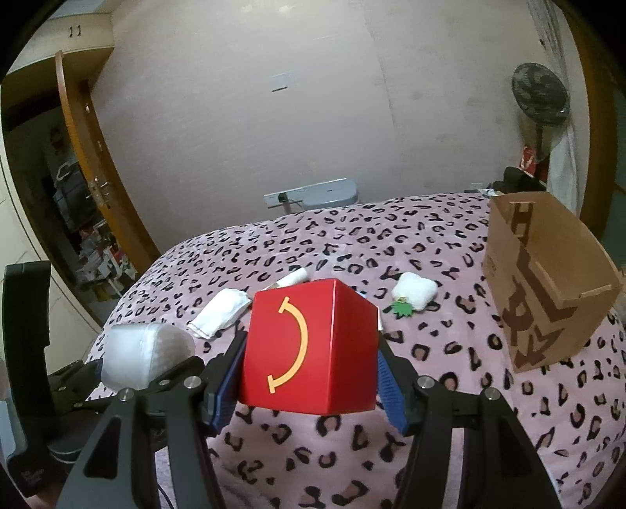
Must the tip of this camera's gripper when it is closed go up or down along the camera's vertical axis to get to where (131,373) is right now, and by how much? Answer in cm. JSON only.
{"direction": "down", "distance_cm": 3.4}

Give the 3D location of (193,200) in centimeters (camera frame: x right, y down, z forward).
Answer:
(-79.8, -48.9, 149.5)

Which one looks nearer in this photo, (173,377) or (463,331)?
(173,377)

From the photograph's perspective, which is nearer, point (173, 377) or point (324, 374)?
point (324, 374)

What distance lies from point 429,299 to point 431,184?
1134 millimetres

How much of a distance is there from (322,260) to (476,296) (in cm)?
32.8

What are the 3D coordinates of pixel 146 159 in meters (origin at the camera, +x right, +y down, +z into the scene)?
(-1.147, -0.795, 1.302)

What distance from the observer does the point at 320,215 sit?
72.4 centimetres

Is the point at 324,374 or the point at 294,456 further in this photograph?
the point at 294,456

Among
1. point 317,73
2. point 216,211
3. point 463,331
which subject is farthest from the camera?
point 216,211

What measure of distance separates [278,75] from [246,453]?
143.8cm

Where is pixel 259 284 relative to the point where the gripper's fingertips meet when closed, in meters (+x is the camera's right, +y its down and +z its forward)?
(-0.106, -0.008, 0.388)

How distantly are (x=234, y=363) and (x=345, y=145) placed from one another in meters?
1.30

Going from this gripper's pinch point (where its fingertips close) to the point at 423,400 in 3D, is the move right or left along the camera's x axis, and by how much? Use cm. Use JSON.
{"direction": "right", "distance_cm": 3.9}

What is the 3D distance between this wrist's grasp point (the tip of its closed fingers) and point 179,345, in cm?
9.3

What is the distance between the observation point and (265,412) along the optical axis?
0.968 feet

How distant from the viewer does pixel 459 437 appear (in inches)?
7.87

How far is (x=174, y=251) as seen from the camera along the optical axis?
0.85m

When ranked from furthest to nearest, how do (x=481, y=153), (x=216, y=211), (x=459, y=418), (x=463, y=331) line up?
(x=216, y=211), (x=481, y=153), (x=463, y=331), (x=459, y=418)

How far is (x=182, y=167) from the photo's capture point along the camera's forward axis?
133.6 centimetres

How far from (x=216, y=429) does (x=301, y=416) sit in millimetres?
258

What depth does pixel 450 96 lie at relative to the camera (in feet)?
2.78

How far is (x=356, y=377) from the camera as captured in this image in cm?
8.7

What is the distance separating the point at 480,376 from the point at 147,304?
0.76 m

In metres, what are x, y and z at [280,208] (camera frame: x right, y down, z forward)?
(-0.168, -0.384, 1.455)

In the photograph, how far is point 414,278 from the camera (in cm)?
38.2

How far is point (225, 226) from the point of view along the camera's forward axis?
1591 millimetres
